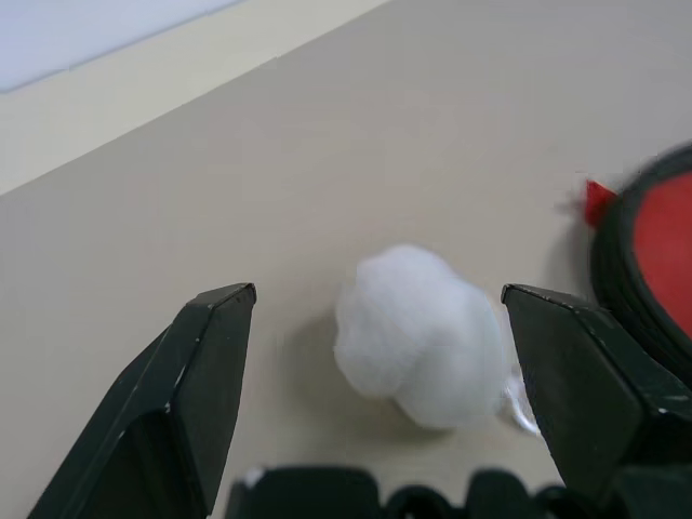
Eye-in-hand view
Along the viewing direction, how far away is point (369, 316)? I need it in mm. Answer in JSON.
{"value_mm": 127}
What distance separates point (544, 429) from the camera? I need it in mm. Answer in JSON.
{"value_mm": 82}
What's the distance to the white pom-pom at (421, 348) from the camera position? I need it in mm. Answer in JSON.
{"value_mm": 120}
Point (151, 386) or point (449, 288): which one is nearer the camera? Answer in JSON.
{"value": "point (151, 386)"}
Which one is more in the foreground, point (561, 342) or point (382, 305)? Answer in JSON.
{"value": "point (561, 342)"}
